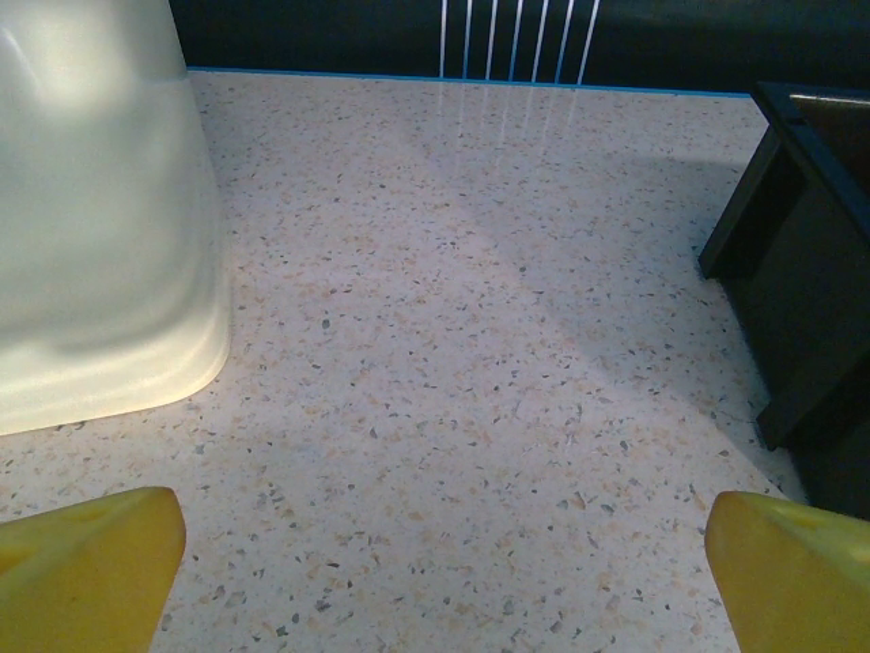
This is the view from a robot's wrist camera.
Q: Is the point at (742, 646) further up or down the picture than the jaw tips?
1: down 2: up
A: 1
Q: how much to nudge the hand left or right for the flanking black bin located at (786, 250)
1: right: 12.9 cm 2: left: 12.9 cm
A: 1
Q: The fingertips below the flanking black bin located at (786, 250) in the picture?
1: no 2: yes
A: 2
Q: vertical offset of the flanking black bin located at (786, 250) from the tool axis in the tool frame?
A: Up: 0.8 cm.
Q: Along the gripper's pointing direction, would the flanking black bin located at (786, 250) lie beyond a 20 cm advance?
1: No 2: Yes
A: 1
